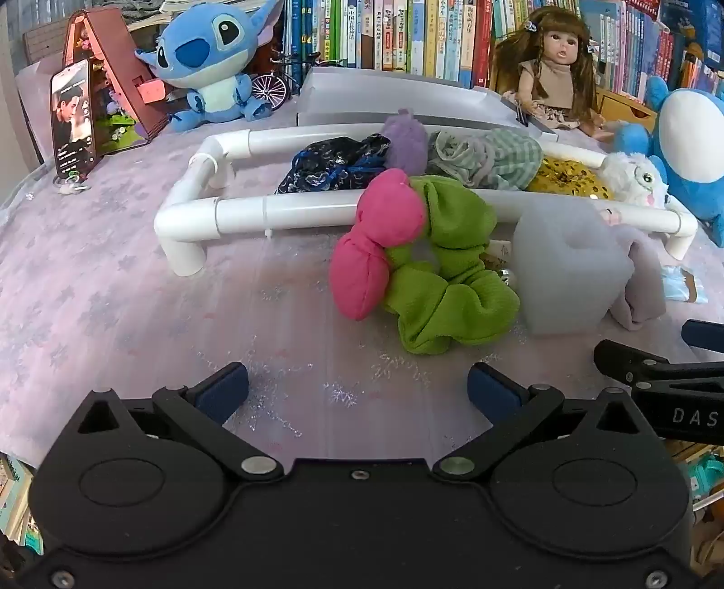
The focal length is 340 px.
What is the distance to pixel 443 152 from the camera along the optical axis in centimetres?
20.9

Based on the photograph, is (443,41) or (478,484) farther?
(443,41)

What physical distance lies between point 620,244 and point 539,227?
0.185 ft

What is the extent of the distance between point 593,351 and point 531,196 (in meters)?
0.100

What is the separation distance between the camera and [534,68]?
400 mm

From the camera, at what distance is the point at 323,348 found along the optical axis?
0.163 metres

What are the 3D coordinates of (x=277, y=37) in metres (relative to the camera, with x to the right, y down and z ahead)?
(-0.133, -0.401, 0.426)

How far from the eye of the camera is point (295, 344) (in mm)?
164

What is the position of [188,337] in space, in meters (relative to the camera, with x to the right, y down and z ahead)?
(-0.092, 0.028, 0.163)

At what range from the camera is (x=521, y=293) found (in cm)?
16.5

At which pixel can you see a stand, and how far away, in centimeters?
(200, 189), 20.4 centimeters

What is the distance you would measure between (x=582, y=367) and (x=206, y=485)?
0.180 m

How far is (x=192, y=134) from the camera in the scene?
38.5cm

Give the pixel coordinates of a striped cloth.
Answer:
(489, 156)

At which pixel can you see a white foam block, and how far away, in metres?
[566,267], 0.130 metres

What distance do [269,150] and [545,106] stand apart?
448 millimetres

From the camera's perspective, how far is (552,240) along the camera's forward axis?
0.460 feet

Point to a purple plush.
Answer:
(405, 141)

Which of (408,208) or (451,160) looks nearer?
(408,208)

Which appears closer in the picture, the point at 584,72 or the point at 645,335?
the point at 645,335

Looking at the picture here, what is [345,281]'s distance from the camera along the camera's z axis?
0.150 metres

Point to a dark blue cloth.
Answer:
(335, 166)

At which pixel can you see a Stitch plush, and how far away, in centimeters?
[204,64], 32.4 centimeters
